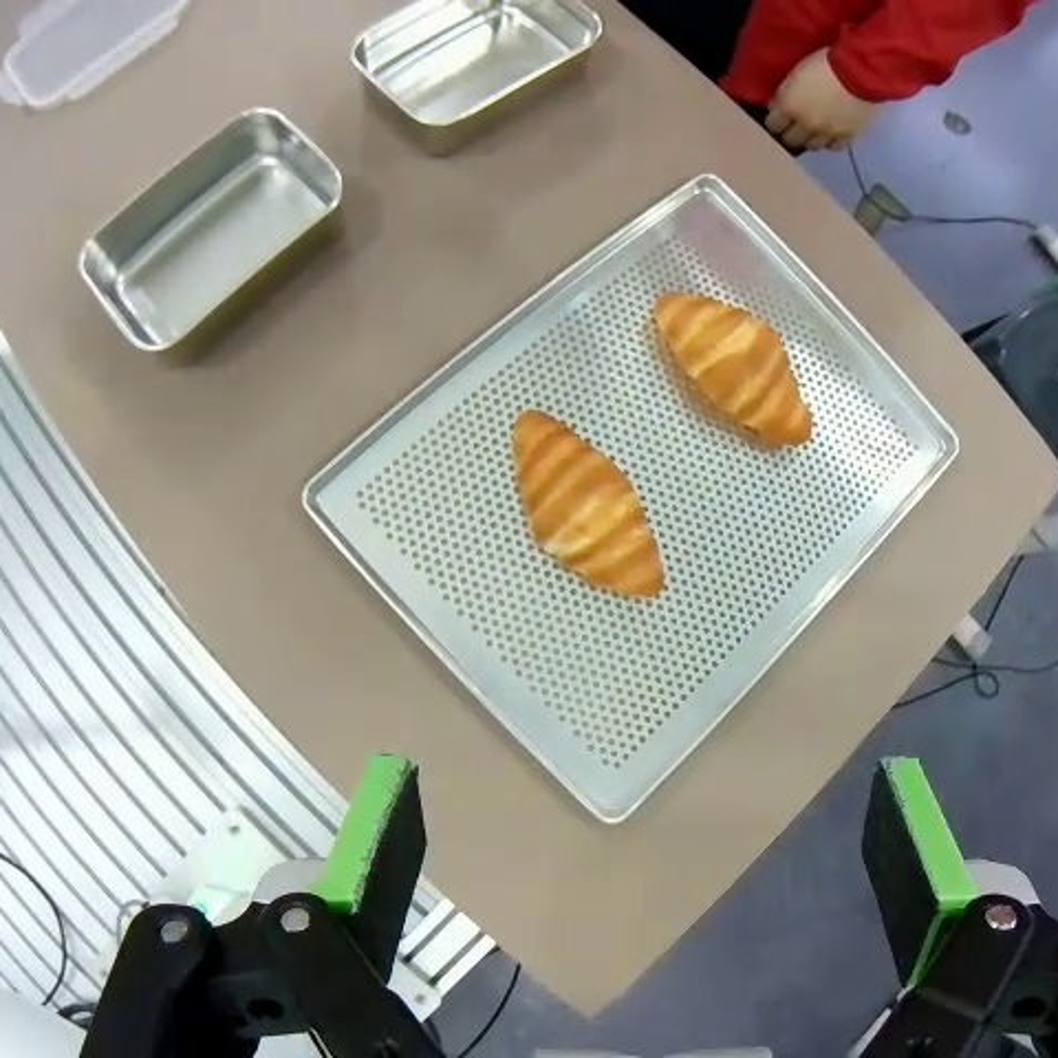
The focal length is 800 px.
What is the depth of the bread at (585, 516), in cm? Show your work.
True size ≈ 13.6 cm
Edge pixels: (533, 410), (624, 594)
Apparent size = √((624 - 533)² + (594 - 410)²) = 205 px
Distance from the camera = focal length × true size / apparent size = 800 × 13.6 / 205 = 53.1 cm
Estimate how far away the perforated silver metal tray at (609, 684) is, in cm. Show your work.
True size ≈ 30.6 cm
Edge pixels: (496, 326), (787, 640)
Apparent size = √((787 - 496)² + (640 - 326)²) = 428 px
Distance from the camera = focal length × true size / apparent size = 800 × 30.6 / 428 = 57.2 cm
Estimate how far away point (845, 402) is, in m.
0.606
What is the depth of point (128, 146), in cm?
50.5
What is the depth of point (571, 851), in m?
0.514
